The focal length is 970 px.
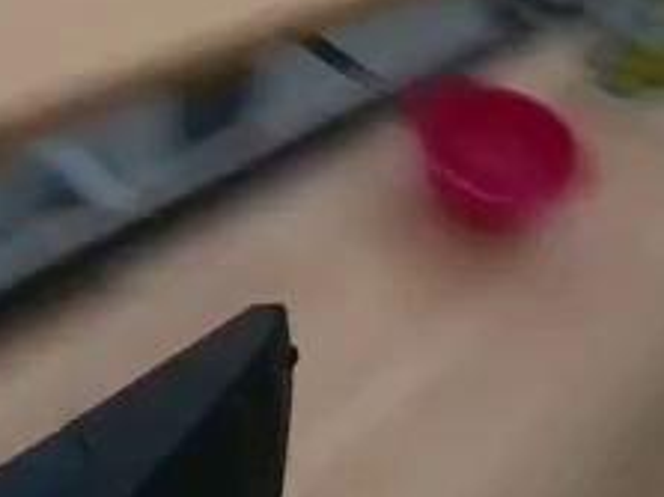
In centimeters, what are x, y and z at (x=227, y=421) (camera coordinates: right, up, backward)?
(-0.8, -1.4, -8.1)

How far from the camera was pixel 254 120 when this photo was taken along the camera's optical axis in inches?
24.93

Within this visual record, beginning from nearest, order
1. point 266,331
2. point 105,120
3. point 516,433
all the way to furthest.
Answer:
point 266,331, point 516,433, point 105,120

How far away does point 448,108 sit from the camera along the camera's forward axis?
2.033ft

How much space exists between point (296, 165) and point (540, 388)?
0.690ft

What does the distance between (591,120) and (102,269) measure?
1.269 feet

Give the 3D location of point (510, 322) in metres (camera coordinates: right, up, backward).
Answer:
(0.105, -0.043, -0.556)

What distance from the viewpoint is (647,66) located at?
27.81 inches

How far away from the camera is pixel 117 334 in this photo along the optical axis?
1.657 feet

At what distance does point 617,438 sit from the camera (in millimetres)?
511

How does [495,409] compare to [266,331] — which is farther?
[495,409]

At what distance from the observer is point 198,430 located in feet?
0.247

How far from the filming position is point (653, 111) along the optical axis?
74.2 centimetres

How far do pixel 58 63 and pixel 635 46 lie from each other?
0.406 meters

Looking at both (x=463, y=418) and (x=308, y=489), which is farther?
(x=463, y=418)

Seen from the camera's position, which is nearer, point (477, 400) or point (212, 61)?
point (477, 400)

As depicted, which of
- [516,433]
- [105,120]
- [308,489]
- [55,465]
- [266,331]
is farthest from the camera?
[105,120]

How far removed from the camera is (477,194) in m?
0.561

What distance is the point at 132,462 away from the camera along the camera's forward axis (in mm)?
71

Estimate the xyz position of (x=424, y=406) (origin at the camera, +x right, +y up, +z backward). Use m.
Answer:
(0.049, -0.082, -0.505)

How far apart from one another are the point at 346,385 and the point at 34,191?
203mm

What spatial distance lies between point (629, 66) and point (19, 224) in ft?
1.466

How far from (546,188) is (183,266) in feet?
0.765
